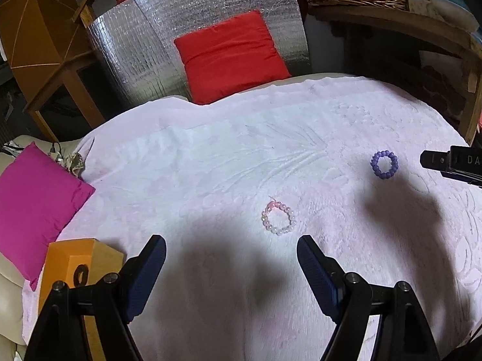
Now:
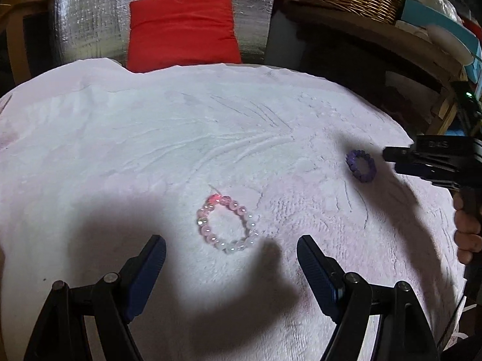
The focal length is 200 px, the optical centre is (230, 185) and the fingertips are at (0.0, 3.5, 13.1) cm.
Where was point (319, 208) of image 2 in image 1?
[339, 204]
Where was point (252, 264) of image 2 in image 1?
[292, 241]
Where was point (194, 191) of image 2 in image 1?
[259, 200]
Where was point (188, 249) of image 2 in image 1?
[256, 234]
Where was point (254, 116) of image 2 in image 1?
[299, 138]
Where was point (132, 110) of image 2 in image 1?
[210, 145]
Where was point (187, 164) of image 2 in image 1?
[255, 183]
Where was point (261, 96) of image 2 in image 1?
[304, 116]
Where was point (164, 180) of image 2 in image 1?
[241, 195]
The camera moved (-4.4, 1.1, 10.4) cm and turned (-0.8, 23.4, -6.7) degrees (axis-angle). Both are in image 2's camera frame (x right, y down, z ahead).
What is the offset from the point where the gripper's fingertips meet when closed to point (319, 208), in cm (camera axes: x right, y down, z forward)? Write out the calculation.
Match in image 1: (339, 204)
Lens distortion: too large to triangulate
Estimated depth ≈ 16.5 cm
Right of the camera ≈ 7.9 cm
Down from the camera ≈ 2.1 cm
Offset = (right, down, depth) − fingertips = (7.9, 2.1, 16.5) − (0.0, 3.5, 13.1) = (7.9, -1.4, 3.4) cm
Would the fingertips close on that exact spot? no
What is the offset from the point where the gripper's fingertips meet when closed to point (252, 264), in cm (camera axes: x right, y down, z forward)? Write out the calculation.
Match in image 1: (292, 241)
Lens distortion: too large to triangulate
Estimated depth ≈ 13.0 cm
Right of the camera ≈ 1.5 cm
Down from the camera ≈ 5.5 cm
Offset = (right, down, depth) − fingertips = (1.5, 5.5, 13.0) − (0.0, 3.5, 13.1) = (1.5, 2.0, -0.1) cm
Would the fingertips close on that exact spot? no
